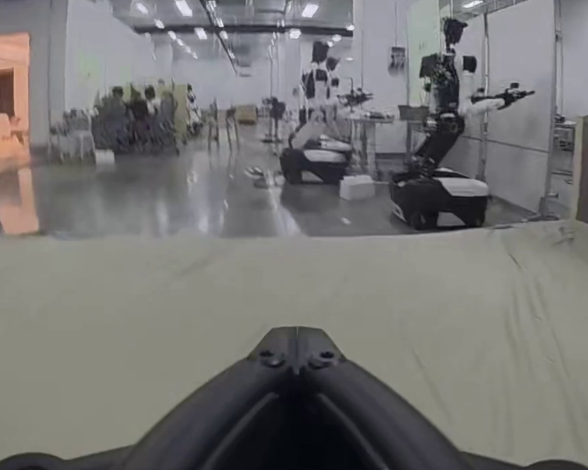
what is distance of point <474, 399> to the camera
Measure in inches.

17.7

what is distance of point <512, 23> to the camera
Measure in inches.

102.0

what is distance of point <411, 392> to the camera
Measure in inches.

18.9

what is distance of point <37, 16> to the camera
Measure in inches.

213.7

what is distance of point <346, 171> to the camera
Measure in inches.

164.1

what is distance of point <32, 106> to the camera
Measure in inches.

235.5

